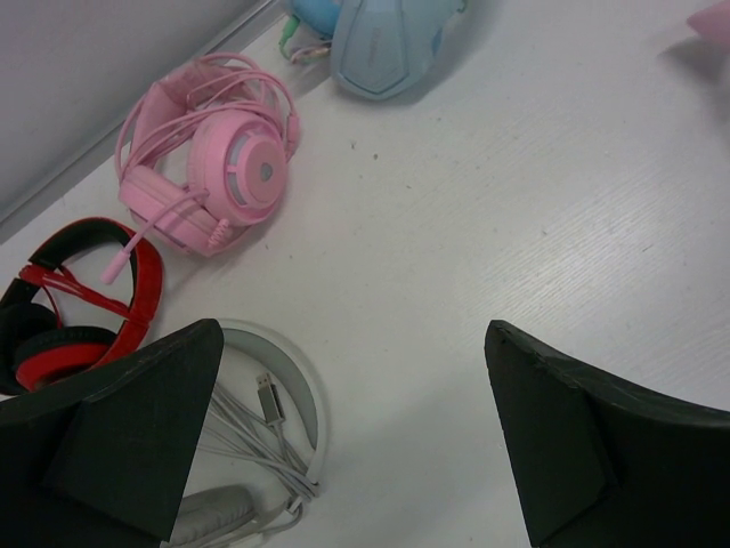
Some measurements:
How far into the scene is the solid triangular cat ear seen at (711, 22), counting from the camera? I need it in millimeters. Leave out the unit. 369
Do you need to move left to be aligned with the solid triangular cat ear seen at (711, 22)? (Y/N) N.
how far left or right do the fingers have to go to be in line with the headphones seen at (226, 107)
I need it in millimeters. 116 to the left
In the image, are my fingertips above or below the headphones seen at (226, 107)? Below.
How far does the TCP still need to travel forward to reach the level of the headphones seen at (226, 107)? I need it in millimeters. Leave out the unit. 274
